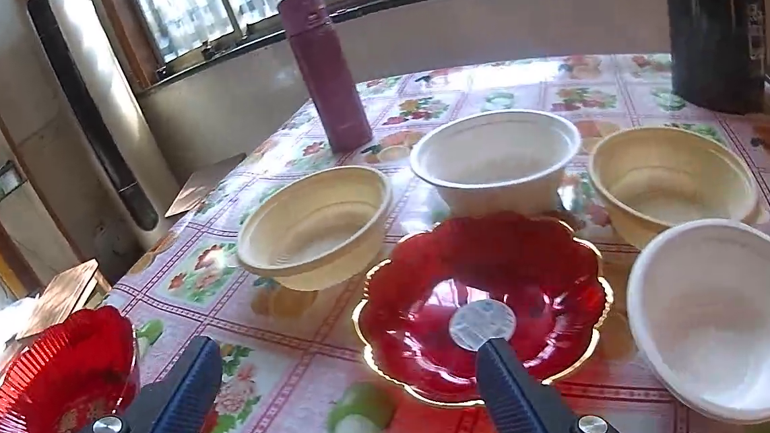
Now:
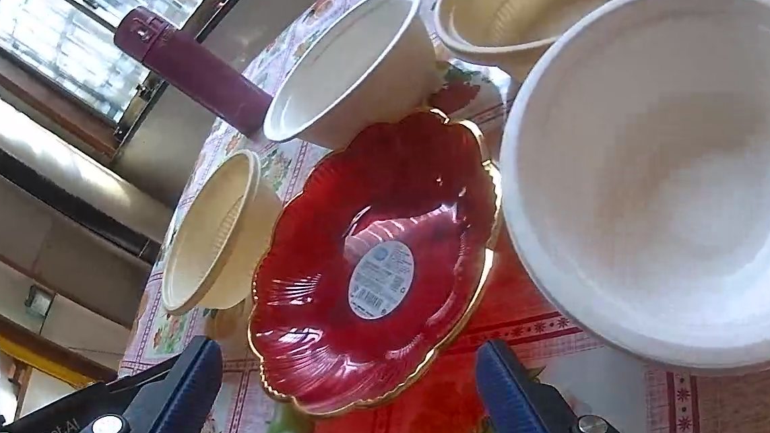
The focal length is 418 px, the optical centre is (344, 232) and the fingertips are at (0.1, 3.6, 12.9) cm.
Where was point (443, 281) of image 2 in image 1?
[536, 343]
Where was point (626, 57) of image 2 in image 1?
[705, 254]
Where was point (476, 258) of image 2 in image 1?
[581, 334]
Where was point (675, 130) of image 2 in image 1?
[710, 306]
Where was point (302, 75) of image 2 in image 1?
[445, 137]
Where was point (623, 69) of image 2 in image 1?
[700, 260]
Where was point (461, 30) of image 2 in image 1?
[602, 181]
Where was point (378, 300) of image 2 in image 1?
[478, 338]
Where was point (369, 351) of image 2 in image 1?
[463, 372]
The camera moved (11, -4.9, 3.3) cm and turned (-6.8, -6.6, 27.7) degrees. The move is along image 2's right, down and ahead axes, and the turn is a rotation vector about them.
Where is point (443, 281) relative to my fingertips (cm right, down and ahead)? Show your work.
Same point in image 1: (536, 343)
Lens distortion: too large to triangulate
Depth by eye ≈ 18.2 cm
Right of the camera = (x - centre x) × depth / focal length = (443 - 344) × 18.2 / 418 = 4.3 cm
Down from the camera = (y - centre y) × depth / focal length = (281 - 232) × 18.2 / 418 = 2.1 cm
From the fingertips = (right, down, depth) - fingertips = (4.3, 2.1, 18.2) - (0.1, 3.6, 12.9) = (4.2, -1.5, 5.3) cm
Would the fingertips close on that exact spot? no
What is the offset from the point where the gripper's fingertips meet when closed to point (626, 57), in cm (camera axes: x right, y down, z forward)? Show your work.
Same point in image 1: (705, 254)
Lens distortion: too large to triangulate
Depth by eye ≈ 11.7 cm
Right of the camera ≈ 10.3 cm
Down from the camera ≈ -6.4 cm
From the fingertips = (right, down, depth) - fingertips = (10.3, -6.4, 11.7) - (0.1, 3.6, 12.9) = (10.2, -10.0, -1.2) cm
Would the fingertips close on that exact spot? no
